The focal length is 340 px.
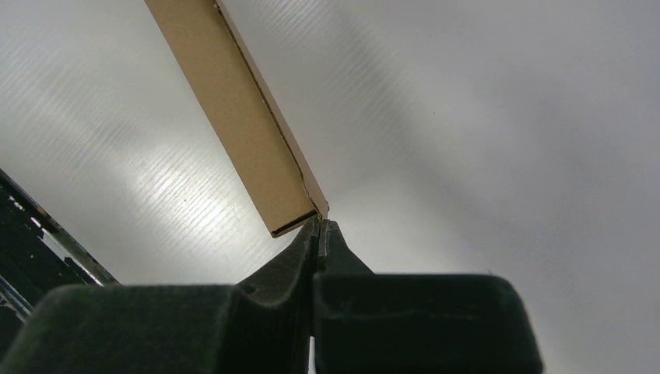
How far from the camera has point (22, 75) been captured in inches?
11.57

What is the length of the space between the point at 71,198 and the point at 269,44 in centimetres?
22.2

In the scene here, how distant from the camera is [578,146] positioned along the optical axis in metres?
0.29

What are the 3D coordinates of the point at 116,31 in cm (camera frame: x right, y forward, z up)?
(-19.1, 29.0, 13.4)

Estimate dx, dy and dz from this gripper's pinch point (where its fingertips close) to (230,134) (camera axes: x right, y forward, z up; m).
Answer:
(-0.043, 0.008, 0.042)

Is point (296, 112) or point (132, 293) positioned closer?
point (132, 293)

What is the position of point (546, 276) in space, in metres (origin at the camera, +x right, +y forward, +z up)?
(0.183, 0.291, -0.080)

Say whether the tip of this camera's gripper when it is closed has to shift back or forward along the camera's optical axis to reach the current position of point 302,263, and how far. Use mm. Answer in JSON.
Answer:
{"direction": "back", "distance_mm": 55}

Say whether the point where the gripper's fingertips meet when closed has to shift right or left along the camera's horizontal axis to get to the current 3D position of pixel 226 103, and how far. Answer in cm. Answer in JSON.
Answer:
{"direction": "left", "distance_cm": 4.5}

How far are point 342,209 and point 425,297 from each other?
0.26 metres

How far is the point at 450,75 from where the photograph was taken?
28.6 cm

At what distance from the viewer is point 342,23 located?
286mm

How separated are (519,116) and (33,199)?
17.06 inches

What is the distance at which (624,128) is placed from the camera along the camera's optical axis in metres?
0.28

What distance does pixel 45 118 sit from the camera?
29.5 cm

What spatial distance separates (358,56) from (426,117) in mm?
78

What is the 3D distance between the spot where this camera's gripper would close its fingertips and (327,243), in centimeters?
3.7

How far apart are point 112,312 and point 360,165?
263 mm

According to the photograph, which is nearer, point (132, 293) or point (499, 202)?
point (132, 293)

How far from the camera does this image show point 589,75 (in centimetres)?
28.3

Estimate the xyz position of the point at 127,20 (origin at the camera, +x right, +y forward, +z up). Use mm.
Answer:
(-181, 290, 143)

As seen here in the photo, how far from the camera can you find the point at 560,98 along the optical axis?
284 mm

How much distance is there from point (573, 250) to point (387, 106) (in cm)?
20.3

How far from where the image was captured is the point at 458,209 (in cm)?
29.0

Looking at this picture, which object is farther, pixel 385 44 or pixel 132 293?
pixel 385 44
